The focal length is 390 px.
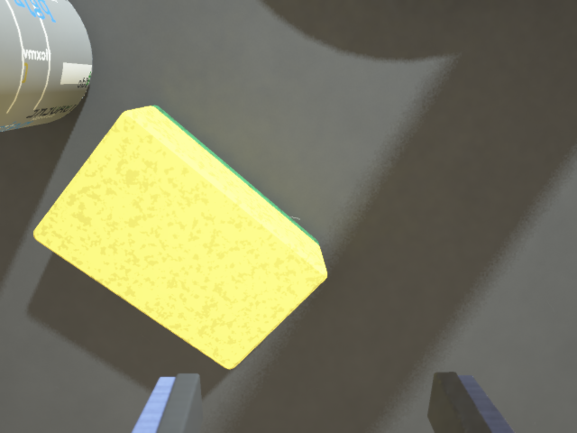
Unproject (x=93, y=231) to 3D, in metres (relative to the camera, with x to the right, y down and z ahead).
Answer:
(-0.085, 0.006, 0.170)

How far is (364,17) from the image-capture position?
18.2cm

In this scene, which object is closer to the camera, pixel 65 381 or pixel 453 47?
pixel 453 47

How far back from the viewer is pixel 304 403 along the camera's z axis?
10.09 inches

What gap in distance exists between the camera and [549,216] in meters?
0.22

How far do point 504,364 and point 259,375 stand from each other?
0.16 metres

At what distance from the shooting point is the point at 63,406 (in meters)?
0.25

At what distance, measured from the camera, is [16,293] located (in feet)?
0.73

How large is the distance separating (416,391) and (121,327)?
0.19m

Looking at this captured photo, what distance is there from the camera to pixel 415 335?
0.793ft

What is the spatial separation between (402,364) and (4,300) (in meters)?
0.24

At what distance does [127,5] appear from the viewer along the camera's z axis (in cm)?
17.7

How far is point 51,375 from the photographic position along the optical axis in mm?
241

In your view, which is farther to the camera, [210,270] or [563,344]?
[563,344]

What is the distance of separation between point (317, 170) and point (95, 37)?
12.3 cm

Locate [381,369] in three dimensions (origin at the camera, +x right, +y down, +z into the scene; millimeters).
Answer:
(60, 98, 249)

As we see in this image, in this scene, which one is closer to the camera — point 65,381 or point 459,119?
point 459,119

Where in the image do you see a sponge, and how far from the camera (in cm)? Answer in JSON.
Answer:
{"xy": [183, 237], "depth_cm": 17.2}
